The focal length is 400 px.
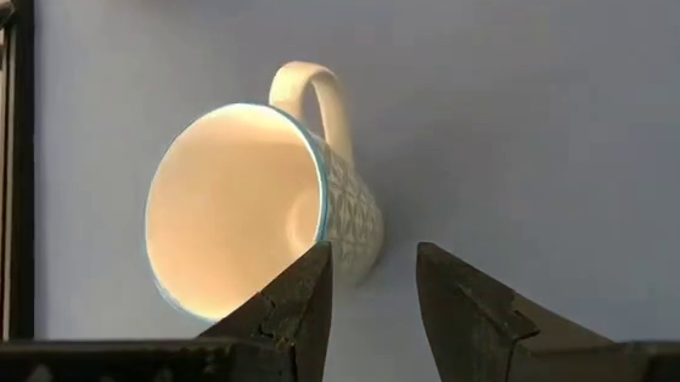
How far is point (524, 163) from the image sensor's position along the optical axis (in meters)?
0.21

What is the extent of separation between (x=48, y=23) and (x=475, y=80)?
452 mm

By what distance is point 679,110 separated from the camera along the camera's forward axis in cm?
18.8

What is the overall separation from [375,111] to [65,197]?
295mm

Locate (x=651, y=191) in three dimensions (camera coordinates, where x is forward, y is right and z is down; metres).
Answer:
(0.186, 0.148, 0.000)

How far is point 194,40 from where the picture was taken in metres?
0.33

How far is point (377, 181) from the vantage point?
24.0 cm

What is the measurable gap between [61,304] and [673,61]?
17.77 inches

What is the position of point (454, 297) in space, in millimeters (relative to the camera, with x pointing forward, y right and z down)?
(78, 23, 21)

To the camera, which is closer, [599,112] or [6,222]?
[599,112]

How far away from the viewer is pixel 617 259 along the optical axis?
7.36 inches

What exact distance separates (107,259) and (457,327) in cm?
32.1

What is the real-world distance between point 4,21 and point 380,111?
43.2 centimetres

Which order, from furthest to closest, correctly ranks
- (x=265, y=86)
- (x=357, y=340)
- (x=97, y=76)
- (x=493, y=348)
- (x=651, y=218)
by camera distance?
(x=97, y=76) > (x=265, y=86) > (x=357, y=340) > (x=651, y=218) > (x=493, y=348)

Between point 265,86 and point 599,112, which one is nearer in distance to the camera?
point 599,112

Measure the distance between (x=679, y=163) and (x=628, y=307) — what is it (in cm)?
7.2

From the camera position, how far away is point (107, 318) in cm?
30.6

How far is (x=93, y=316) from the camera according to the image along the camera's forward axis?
0.31 metres

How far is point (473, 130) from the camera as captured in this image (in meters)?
0.22

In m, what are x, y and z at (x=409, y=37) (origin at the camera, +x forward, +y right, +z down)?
(0.250, 0.044, -0.098)

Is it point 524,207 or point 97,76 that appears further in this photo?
point 97,76

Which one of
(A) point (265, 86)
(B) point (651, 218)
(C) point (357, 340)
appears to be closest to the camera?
(B) point (651, 218)

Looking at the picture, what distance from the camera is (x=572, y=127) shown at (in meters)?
0.20
